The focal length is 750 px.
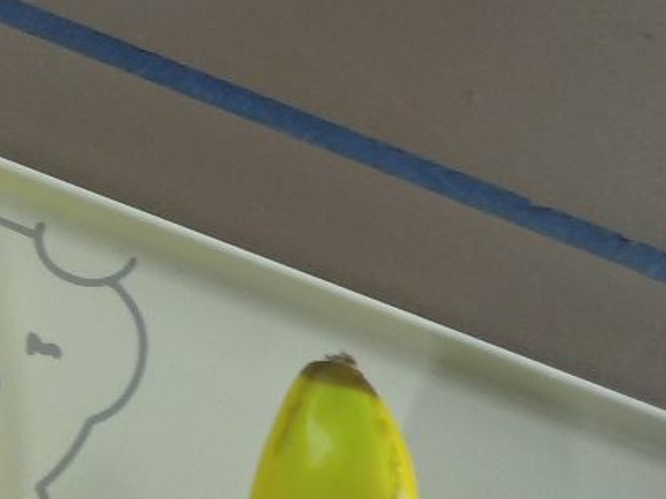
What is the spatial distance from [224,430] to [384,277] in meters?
0.065

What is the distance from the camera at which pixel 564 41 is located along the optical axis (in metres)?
0.263

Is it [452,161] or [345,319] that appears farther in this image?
[452,161]

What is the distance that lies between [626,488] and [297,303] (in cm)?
10.7

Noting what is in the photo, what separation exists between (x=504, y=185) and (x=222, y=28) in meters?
0.105

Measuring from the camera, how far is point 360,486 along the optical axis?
144 millimetres

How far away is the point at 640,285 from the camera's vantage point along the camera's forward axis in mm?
244

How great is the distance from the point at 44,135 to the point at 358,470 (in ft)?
0.476

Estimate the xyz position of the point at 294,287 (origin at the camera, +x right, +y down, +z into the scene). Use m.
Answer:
(-0.011, 0.011, 0.220)

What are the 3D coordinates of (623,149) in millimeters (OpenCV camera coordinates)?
(95, -33, 256)

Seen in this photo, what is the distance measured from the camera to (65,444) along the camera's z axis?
203mm

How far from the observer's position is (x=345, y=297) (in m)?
0.220

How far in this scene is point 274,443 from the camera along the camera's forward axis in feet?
0.499

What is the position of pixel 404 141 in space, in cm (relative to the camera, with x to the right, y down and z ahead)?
(2.3, -3.5, 24.4)

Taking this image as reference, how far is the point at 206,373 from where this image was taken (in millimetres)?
214

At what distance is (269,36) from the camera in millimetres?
246

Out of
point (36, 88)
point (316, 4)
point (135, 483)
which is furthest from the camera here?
point (316, 4)

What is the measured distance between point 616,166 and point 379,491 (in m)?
0.156

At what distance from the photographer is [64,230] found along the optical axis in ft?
0.712

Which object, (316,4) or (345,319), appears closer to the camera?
(345,319)

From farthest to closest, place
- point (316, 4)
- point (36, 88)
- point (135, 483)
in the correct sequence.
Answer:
point (316, 4), point (36, 88), point (135, 483)

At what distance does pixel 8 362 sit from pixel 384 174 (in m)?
0.125
